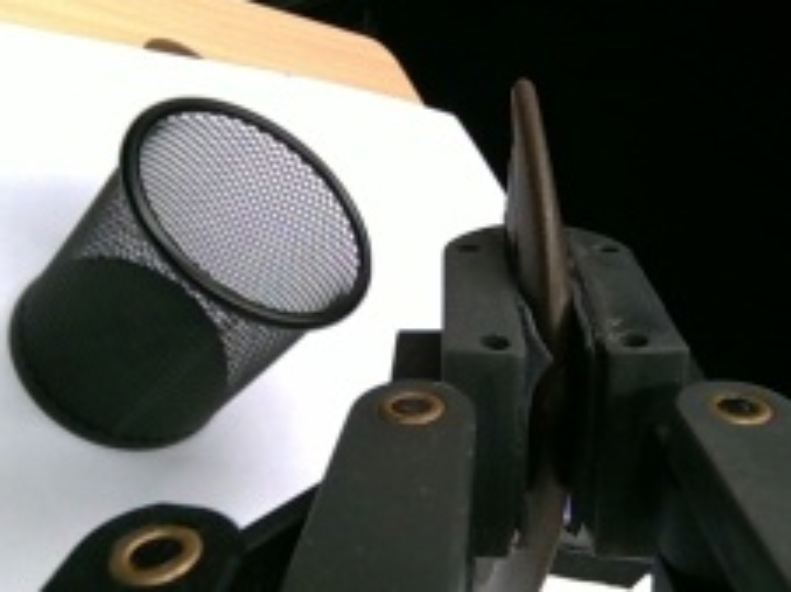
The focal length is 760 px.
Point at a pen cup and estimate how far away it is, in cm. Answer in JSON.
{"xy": [138, 345], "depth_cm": 23.8}
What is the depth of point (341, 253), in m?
0.281
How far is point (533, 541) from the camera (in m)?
0.099
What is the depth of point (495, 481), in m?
0.085
